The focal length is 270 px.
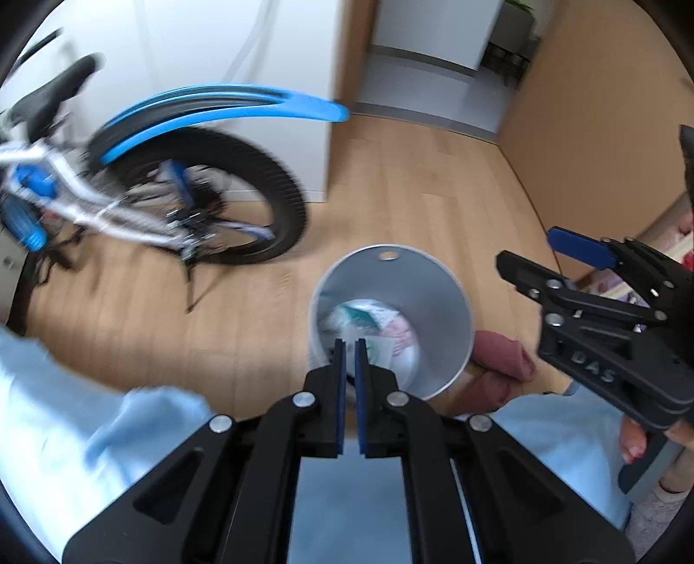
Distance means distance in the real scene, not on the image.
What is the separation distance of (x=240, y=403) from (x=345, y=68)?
1147 mm

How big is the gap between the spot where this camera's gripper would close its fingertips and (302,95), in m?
0.252

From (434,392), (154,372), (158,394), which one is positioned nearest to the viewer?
(158,394)

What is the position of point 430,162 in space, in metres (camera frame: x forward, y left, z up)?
(0.899, -0.310, 0.449)

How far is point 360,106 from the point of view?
1.031 metres

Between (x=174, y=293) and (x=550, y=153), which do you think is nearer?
(x=174, y=293)

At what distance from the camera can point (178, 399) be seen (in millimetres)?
179

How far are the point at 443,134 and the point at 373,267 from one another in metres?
0.930

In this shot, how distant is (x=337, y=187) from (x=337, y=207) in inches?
3.27

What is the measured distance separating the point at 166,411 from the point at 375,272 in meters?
0.375

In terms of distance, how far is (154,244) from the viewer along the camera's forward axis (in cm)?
40.6

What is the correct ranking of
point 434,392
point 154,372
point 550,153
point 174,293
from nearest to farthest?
point 434,392, point 154,372, point 174,293, point 550,153

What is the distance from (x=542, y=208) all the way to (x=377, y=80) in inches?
43.71

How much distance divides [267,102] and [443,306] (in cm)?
38.2

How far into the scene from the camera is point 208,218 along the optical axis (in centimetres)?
39.0

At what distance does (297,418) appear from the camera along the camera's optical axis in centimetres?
7.1

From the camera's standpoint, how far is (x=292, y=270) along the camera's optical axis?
0.654m

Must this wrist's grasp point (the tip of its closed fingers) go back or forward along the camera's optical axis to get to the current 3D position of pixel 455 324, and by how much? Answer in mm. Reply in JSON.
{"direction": "forward", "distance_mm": 258}

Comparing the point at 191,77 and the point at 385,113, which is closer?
the point at 191,77

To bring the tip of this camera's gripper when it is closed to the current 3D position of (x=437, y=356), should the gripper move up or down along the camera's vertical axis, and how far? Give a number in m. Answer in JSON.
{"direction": "down", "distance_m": 0.100}

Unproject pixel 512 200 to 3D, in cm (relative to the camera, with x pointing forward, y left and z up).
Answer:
(87.7, -64.7, 32.0)

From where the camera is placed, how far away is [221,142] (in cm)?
28.5

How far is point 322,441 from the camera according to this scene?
0.218ft

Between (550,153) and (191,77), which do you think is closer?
(191,77)

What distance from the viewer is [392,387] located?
0.297 ft

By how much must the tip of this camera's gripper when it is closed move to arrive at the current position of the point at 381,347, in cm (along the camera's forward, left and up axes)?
(41.7, -7.0, -10.4)

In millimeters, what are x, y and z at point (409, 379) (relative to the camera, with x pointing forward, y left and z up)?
(538, -131, -211)
